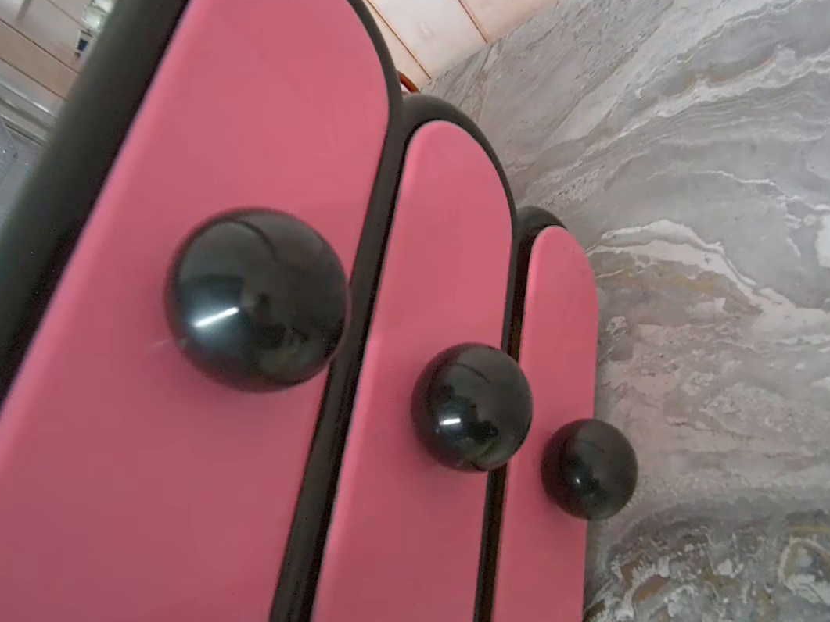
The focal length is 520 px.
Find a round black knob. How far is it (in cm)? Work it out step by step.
Pixel: (256, 300)
Opposite edges: (246, 389), (266, 211)
Apparent size = √((266 - 246)² + (389 - 211)²) = 179 px
Physical size ≈ 2.9 cm
Distance = focal length × physical size / apparent size = 520 × 2.9 / 179 = 8.4 cm
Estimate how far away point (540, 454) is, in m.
0.17
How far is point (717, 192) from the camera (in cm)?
22.0
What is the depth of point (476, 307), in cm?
15.0
